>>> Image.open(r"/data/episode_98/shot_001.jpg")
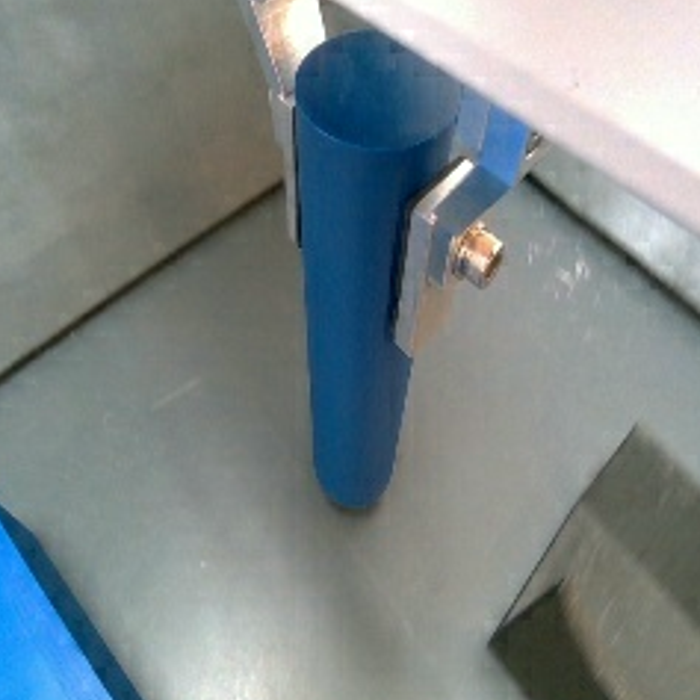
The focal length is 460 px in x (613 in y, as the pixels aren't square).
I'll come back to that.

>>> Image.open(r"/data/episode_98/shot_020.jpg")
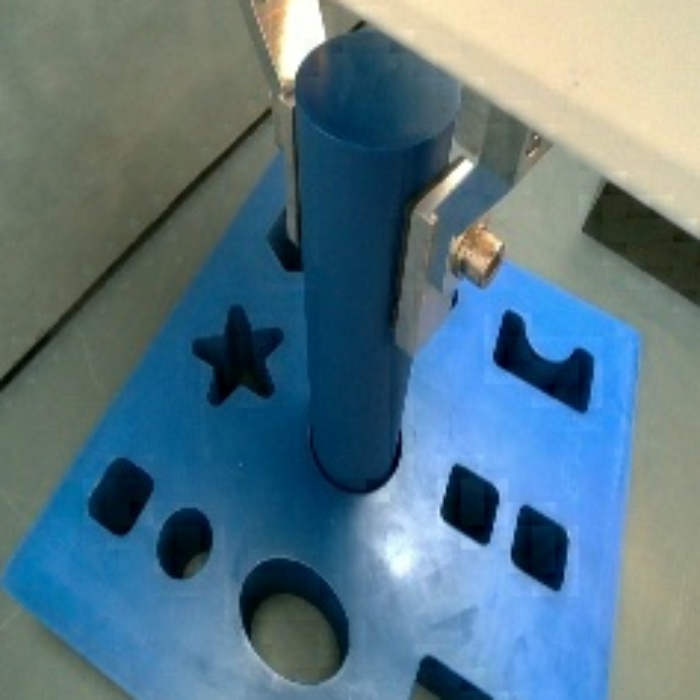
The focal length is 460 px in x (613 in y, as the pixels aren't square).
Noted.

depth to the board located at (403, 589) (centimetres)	18.8
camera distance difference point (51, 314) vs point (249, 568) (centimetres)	9.6
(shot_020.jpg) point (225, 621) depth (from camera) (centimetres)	17.6
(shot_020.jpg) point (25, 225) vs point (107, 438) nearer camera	point (107, 438)
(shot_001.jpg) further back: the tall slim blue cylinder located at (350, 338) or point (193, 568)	point (193, 568)
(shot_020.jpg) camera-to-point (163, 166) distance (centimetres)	33.0
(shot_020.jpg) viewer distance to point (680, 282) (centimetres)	34.1
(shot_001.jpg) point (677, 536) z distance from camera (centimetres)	22.0
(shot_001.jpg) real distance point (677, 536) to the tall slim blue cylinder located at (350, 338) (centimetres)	18.1
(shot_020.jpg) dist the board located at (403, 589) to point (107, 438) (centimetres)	13.9
